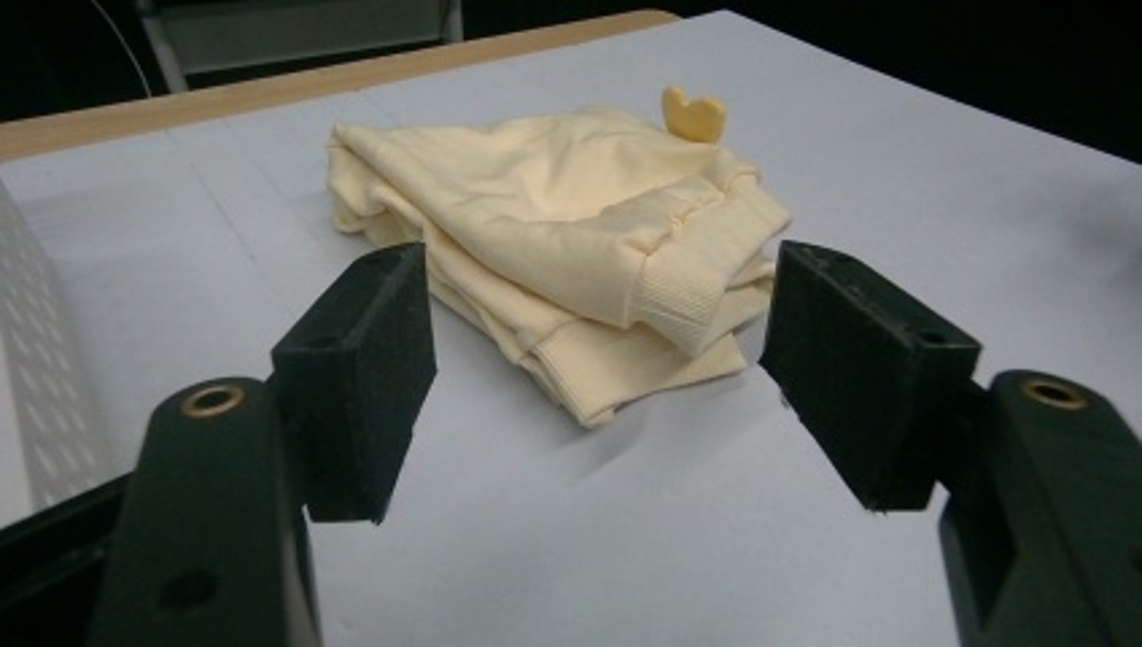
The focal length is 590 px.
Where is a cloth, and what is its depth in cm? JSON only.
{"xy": [593, 222], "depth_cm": 21.4}
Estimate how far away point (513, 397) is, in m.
0.220
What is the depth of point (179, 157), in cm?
32.4
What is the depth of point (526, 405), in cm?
21.8
